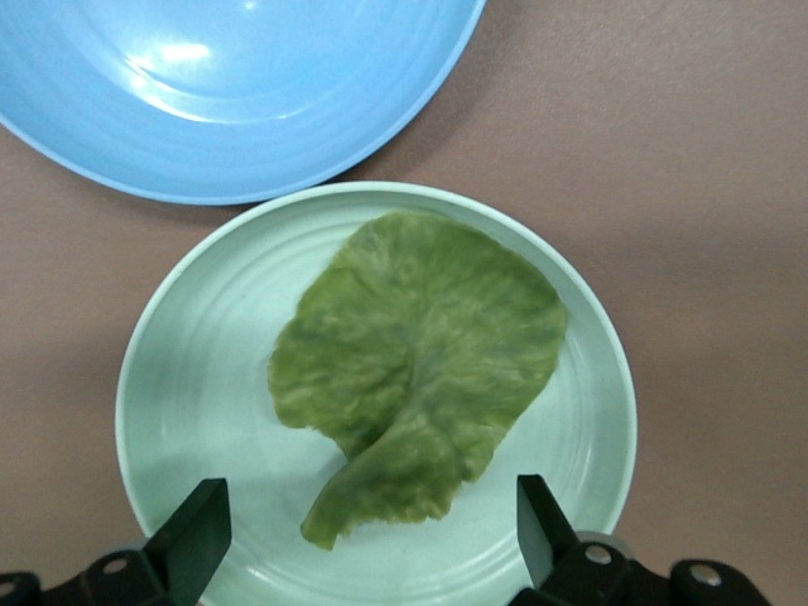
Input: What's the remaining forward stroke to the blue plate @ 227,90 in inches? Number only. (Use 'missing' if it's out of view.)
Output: 1.3
